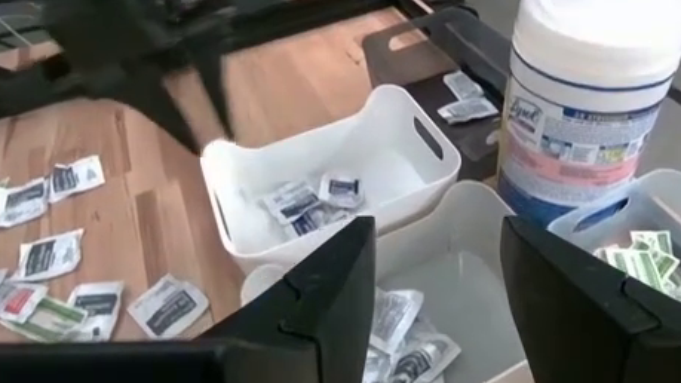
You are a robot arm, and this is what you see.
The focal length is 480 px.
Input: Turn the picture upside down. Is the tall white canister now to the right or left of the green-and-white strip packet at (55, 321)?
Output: Left.
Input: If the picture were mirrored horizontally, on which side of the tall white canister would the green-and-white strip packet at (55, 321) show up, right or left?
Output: Right.
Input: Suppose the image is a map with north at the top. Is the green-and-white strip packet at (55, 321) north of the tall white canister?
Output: No.
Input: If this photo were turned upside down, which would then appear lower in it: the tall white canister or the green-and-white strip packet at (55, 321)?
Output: The tall white canister.
